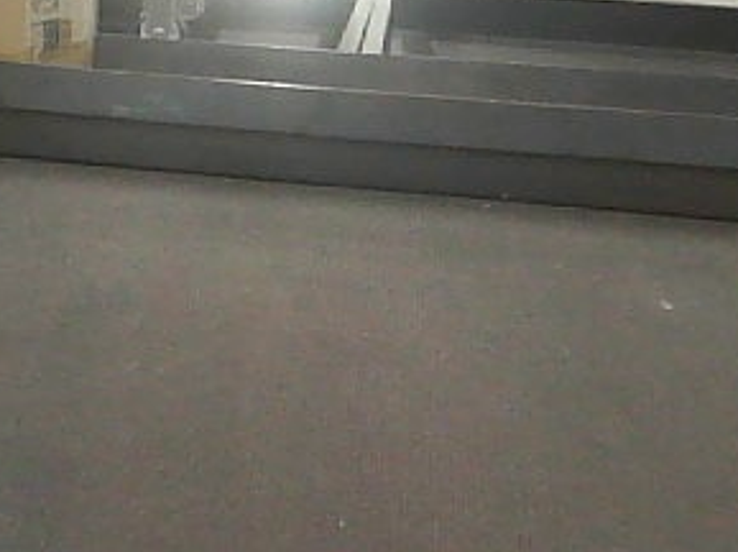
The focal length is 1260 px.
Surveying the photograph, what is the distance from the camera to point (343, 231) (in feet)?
2.94

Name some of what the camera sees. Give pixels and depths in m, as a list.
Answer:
- raised dark rail [208, 95]: 0.944 m

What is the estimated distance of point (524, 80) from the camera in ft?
3.72

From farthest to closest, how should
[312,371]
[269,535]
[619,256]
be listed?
[619,256] → [312,371] → [269,535]

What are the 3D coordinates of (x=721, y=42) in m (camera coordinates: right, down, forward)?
(0.445, -0.297, 1.725)

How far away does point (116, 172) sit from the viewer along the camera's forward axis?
3.175 feet

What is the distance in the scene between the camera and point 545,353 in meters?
0.75

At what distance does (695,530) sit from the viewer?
1.929 feet

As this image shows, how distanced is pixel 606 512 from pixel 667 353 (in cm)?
18.8

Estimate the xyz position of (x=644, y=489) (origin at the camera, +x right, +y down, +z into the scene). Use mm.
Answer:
(129, 101, 617)

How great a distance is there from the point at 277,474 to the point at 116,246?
29.9 cm

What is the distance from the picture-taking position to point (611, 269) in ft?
2.85

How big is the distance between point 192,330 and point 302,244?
0.16 metres

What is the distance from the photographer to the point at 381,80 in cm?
111.9

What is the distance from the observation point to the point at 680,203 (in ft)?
3.15

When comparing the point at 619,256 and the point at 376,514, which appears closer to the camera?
the point at 376,514

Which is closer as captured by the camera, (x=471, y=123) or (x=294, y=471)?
(x=294, y=471)

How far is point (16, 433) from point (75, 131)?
0.41 m
